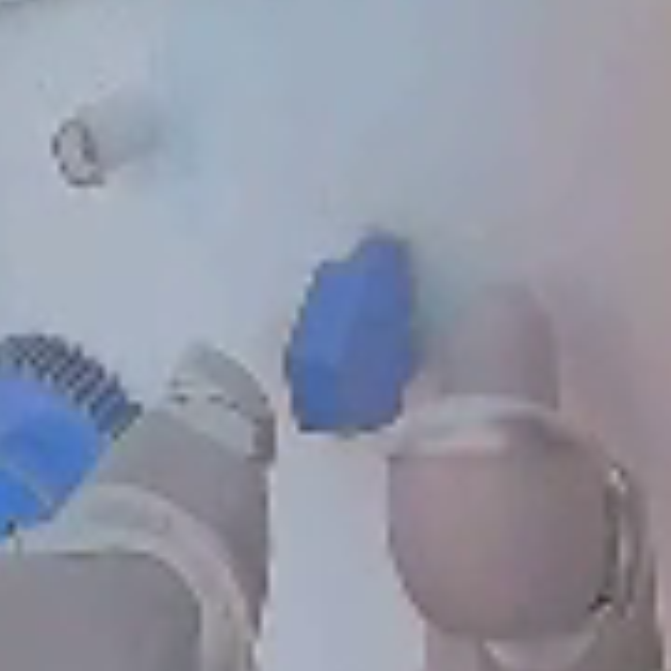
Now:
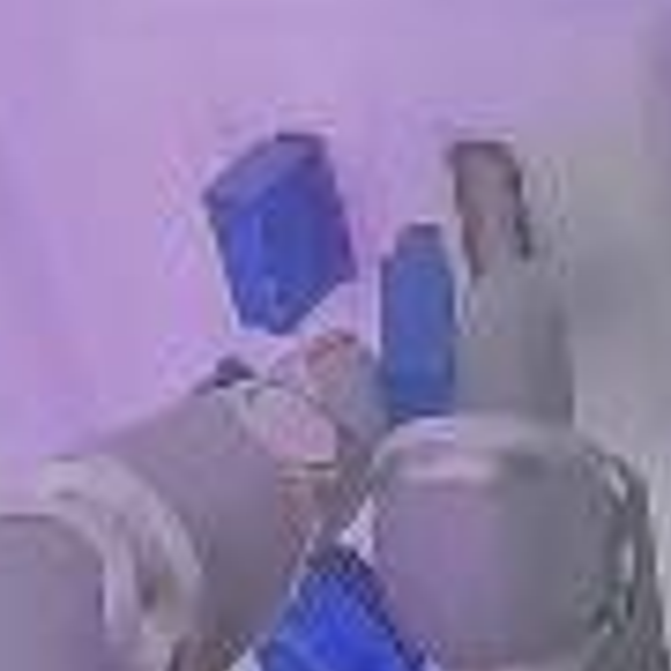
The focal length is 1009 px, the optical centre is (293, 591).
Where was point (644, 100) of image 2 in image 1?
out of view
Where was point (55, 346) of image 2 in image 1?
out of view
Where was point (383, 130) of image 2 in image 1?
out of view
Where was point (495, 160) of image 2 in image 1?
out of view
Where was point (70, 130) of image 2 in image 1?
out of view
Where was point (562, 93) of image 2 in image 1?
out of view
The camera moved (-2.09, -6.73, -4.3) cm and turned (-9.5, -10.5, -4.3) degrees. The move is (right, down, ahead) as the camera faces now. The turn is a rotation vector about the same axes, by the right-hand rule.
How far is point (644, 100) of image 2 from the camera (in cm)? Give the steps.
In image 1: out of view, so can't triangulate
Depth ≈ 11.4 cm
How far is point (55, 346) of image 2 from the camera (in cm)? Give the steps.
In image 1: out of view, so can't triangulate
Depth ≈ 26.8 cm
